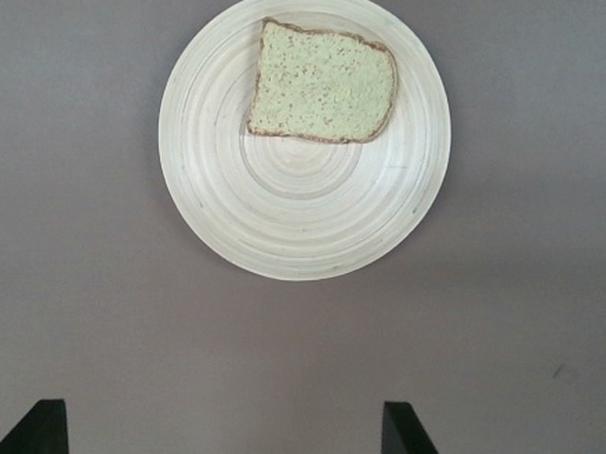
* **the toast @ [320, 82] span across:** 140 mm
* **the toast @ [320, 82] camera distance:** 546 mm
